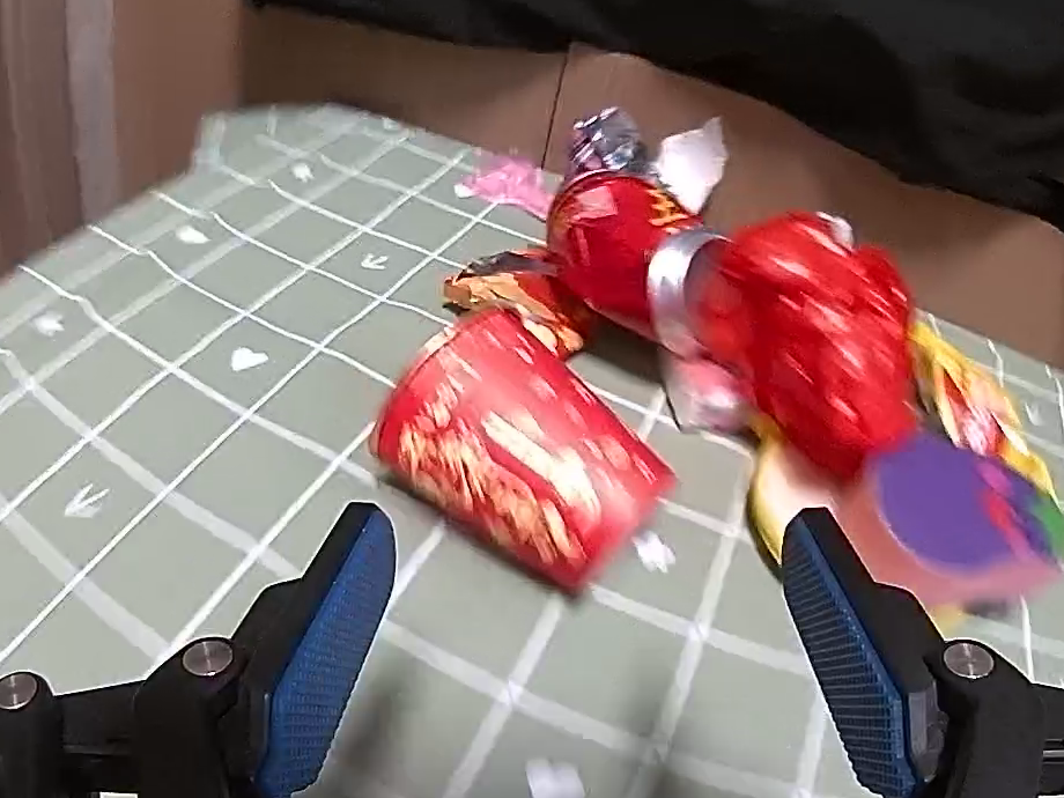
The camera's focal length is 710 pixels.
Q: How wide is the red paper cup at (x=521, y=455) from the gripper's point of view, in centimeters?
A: 8.5 centimeters or so.
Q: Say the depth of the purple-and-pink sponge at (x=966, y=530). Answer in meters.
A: Depth: 0.219 meters.
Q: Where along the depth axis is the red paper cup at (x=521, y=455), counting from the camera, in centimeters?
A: It's about 20.9 centimeters away.
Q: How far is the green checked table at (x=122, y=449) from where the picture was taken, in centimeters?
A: Its depth is about 22.5 centimeters.
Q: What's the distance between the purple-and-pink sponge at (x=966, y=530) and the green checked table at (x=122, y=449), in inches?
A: Somewhere around 12.2 inches.
